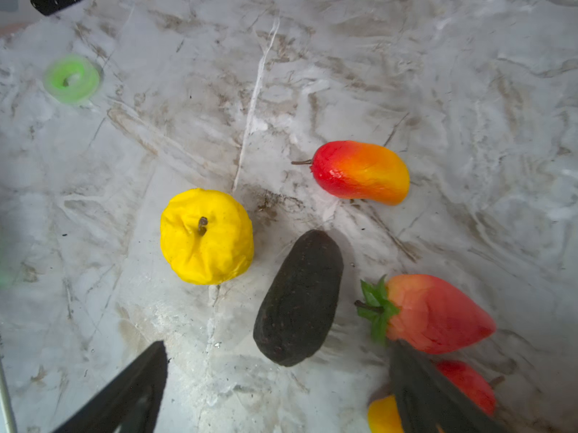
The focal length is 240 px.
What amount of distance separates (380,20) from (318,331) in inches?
12.35

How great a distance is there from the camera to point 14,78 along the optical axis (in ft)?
0.830

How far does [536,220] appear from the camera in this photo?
22.4cm

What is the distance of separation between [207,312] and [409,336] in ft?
0.489

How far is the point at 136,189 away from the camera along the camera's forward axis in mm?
224

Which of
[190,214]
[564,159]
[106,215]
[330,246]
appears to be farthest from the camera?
[564,159]

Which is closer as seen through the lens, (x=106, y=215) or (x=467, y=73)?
(x=106, y=215)

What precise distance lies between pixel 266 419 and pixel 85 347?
0.153 metres

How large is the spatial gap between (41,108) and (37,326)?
206 mm

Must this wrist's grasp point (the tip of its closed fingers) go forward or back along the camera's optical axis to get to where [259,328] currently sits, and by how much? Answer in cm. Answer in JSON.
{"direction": "forward", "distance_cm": 7.0}

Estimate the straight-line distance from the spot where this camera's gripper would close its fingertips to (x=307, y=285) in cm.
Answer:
7.2

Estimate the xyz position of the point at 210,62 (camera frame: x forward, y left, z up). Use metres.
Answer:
(0.260, 0.086, 0.158)

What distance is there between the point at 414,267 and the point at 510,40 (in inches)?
10.45

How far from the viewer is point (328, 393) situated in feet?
0.618

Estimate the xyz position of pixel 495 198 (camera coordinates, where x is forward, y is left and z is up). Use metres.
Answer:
(0.228, -0.186, 0.015)

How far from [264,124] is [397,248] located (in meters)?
0.166

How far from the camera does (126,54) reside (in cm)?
26.2

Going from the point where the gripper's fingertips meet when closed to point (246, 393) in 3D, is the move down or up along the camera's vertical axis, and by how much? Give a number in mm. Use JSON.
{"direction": "down", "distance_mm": 78}

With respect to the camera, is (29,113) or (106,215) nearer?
(106,215)

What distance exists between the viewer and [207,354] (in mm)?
192

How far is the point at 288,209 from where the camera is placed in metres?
0.222

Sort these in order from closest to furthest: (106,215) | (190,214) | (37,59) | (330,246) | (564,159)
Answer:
(190,214) → (330,246) → (106,215) → (564,159) → (37,59)

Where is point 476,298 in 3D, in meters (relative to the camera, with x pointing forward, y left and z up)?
(0.207, -0.153, -0.063)

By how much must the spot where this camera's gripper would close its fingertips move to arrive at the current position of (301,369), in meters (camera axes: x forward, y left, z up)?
(0.097, -0.014, -0.063)

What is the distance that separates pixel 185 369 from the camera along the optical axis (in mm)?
190

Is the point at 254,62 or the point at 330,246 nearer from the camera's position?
the point at 330,246

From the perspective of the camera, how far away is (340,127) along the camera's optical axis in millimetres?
243
